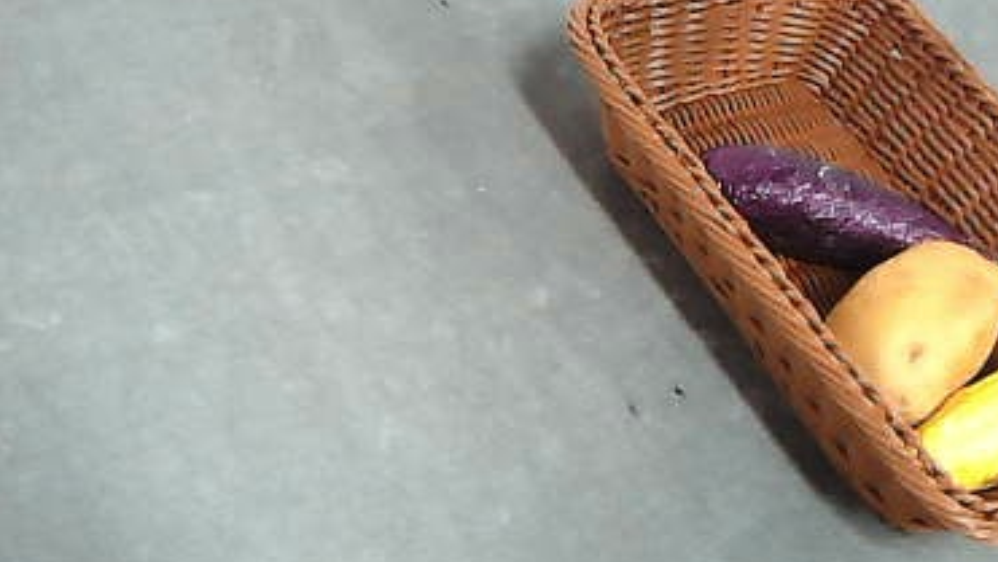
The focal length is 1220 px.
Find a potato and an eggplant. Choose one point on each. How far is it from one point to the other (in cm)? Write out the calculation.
Potato: at (915, 324), depth ~ 48.2 cm
Eggplant: at (813, 211), depth ~ 53.3 cm
Gap in the image plane ~ 5.9 cm
Depth gap = 53.3 - 48.2 = 5.1 cm
Total distance = sqrt(gap in the image plane**2 + depth gap**2) = sqrt(5.9**2 + 5.1**2) = 7.8 cm
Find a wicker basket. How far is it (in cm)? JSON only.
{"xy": [797, 49], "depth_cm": 63.2}
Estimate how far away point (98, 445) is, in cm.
41.7
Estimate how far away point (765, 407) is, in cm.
50.7
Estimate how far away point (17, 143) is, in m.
0.48
